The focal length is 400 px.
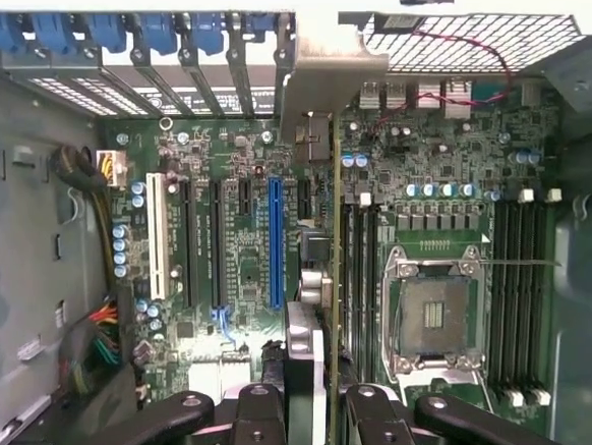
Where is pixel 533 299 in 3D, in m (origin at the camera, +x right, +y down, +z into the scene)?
(0.176, 0.058, 0.298)

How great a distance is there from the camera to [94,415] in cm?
20.4

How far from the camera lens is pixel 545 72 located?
243 millimetres

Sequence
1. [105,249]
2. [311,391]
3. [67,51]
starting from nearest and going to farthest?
[311,391] < [67,51] < [105,249]

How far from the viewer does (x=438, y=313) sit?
0.296 m

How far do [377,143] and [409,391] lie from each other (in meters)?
0.183

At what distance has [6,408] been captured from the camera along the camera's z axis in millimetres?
172

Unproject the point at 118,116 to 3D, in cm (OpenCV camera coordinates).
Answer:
(-11.9, -7.1, 26.6)

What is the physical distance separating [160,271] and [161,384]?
0.087 metres

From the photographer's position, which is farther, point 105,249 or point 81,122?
point 105,249

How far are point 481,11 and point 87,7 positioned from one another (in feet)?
0.422

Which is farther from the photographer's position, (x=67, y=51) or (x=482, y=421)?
(x=67, y=51)

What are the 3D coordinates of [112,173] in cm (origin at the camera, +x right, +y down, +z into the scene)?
(-11.7, -3.1, 25.2)

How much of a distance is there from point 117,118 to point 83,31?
118 mm

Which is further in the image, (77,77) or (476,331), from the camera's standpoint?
(476,331)

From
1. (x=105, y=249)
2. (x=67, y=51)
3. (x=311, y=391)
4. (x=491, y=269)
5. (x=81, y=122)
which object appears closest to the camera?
(x=311, y=391)

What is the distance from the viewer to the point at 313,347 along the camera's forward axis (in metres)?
0.123

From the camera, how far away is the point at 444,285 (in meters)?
0.294

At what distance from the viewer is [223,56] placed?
173 mm

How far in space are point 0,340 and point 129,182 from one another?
133mm

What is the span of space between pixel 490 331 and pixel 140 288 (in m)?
0.258

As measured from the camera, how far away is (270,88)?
0.694 feet

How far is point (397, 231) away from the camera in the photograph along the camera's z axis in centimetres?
29.1
